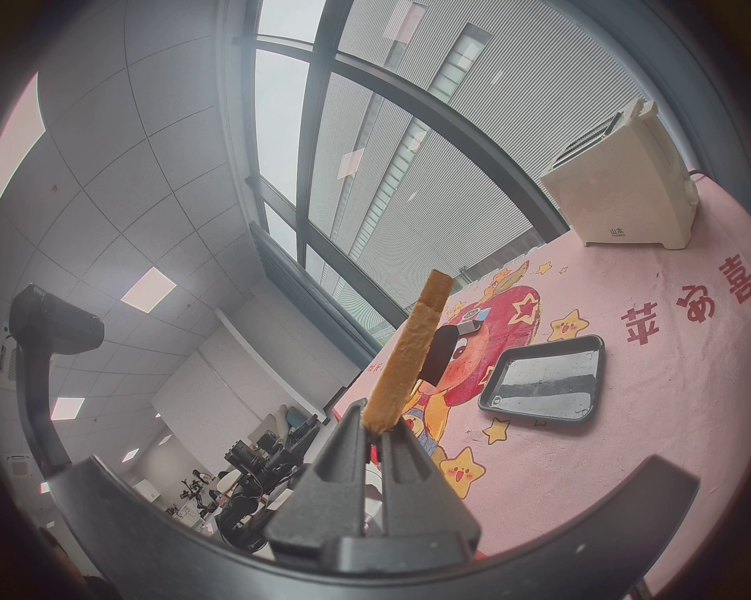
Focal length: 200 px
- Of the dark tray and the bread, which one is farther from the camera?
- The dark tray
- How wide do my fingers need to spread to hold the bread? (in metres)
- Approx. 0.012 m
